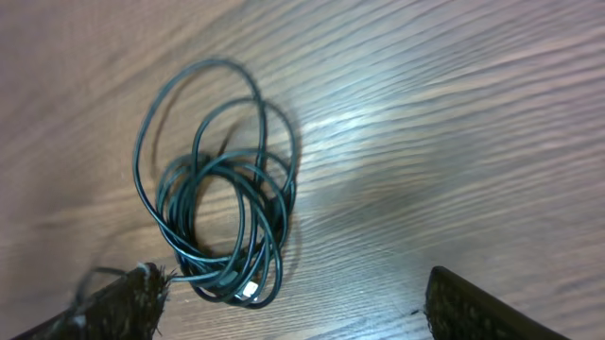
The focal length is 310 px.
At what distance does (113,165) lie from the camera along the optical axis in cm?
28.7

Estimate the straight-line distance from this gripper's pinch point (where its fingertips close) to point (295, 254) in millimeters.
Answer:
165

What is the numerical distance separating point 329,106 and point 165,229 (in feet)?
0.574

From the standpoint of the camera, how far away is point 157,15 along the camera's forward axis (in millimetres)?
268

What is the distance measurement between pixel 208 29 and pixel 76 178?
0.636 feet

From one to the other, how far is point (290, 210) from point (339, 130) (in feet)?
0.248

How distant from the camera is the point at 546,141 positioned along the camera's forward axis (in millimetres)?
213

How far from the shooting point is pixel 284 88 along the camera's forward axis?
0.816ft

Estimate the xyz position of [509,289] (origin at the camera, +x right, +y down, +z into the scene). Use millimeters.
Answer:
(154, 89, 224)

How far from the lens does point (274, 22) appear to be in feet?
0.810

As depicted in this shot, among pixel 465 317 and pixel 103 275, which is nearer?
pixel 465 317

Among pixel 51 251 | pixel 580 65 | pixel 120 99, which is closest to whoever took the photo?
pixel 580 65

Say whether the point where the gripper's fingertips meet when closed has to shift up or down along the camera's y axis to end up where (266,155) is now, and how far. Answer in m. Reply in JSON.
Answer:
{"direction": "up", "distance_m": 0.046}

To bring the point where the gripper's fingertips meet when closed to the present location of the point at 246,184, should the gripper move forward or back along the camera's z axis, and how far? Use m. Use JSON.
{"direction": "forward", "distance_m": 0.155}

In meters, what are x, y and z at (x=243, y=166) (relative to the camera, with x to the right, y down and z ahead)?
(-0.047, -0.002, 0.257)

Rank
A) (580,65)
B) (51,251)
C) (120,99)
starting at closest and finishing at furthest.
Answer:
(580,65) < (120,99) < (51,251)

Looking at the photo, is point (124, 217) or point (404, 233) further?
point (124, 217)

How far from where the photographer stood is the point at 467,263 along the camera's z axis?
0.229 meters

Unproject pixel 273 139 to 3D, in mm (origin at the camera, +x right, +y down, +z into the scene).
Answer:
(-21, -24, 253)

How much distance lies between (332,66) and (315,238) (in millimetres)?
138

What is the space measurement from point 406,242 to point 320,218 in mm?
68

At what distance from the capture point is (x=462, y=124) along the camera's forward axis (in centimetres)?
22.3

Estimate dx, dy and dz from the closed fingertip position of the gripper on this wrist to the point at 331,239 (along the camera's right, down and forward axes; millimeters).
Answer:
(26, 22, 154)

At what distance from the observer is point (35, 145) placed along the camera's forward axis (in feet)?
0.998

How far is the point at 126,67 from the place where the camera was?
277 mm

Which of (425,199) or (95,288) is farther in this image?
(95,288)

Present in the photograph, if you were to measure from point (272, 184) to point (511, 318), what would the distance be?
195mm
